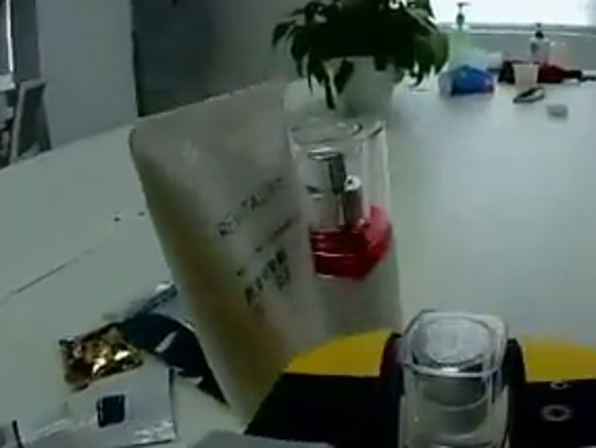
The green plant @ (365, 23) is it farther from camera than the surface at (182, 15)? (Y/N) N.
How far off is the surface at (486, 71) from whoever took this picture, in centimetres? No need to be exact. 108 cm.
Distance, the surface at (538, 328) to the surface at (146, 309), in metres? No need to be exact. 0.30 m.
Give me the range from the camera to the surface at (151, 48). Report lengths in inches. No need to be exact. 141 in.
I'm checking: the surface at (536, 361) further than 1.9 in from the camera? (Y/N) Y.
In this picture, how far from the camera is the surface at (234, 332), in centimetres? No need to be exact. 11 cm.
